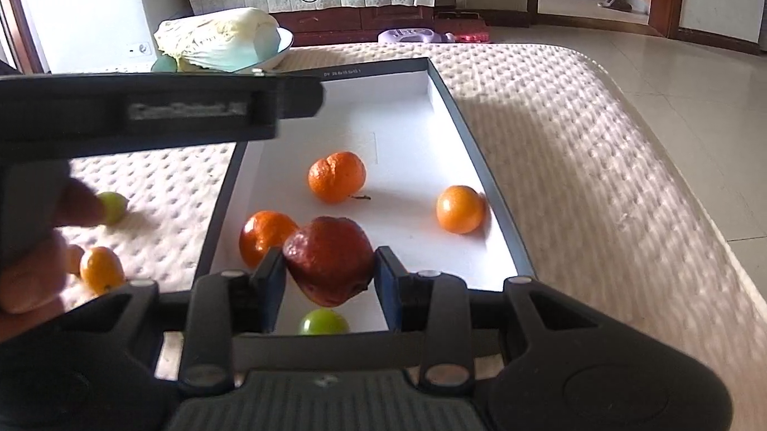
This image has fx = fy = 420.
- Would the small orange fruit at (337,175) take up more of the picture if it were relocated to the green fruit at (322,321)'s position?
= yes
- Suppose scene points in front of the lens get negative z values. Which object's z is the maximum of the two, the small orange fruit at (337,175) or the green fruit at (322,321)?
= the green fruit
